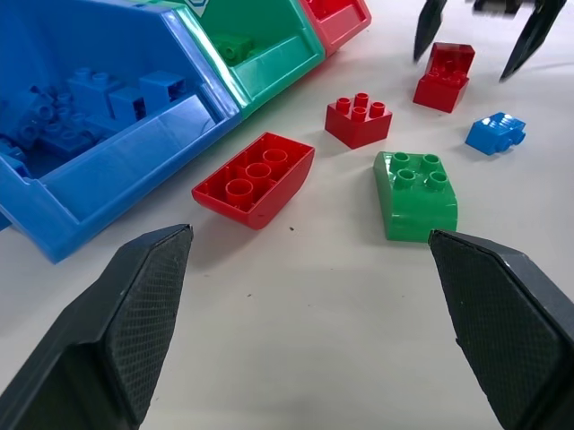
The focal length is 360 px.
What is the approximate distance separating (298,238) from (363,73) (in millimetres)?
215

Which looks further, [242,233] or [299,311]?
[242,233]

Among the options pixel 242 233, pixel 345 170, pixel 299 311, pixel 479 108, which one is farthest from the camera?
pixel 479 108

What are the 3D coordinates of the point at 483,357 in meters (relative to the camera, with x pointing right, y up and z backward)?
(0.043, -0.031, -0.076)

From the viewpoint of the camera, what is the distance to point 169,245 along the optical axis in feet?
0.280

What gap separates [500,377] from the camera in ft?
0.229

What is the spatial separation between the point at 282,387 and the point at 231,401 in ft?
0.055

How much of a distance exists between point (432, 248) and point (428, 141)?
15.5 cm

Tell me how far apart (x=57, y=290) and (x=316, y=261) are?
0.361 feet

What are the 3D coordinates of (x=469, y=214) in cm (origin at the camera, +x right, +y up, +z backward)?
(9.5, 0.1, -18.3)

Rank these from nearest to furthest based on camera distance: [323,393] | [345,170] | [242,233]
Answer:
[323,393]
[242,233]
[345,170]

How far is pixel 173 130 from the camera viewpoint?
169 mm

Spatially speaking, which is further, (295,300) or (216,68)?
(216,68)

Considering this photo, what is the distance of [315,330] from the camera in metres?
0.133

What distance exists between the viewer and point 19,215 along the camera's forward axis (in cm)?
11.9

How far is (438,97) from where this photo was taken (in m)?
0.267

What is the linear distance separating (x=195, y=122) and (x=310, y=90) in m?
0.141

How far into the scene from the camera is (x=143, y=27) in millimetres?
183

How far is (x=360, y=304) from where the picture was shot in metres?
0.142

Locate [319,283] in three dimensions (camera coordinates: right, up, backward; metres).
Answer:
(0.014, -0.029, -0.150)

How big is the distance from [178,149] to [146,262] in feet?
0.350

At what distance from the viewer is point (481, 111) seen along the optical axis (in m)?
0.267

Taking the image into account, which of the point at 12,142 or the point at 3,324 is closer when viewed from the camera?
the point at 3,324
